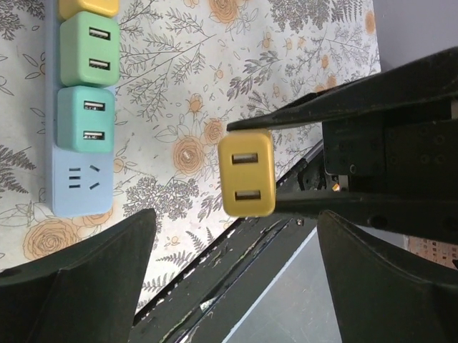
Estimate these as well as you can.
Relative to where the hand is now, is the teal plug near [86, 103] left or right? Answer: left
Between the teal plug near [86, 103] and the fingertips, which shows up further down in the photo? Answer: The fingertips.
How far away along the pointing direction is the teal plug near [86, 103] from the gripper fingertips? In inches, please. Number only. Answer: 2.7
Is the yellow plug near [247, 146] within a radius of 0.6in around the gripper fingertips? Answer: No.
